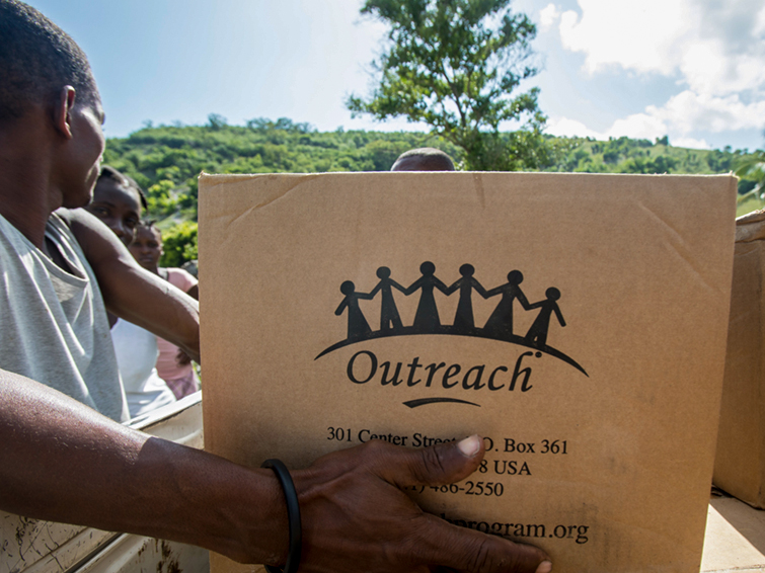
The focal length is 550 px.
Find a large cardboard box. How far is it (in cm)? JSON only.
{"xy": [487, 359], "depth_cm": 36.8}
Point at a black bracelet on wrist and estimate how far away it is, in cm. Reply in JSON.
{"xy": [292, 523], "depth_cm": 34.5}
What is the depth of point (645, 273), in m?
0.357
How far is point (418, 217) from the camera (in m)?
0.365
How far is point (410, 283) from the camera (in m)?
0.369
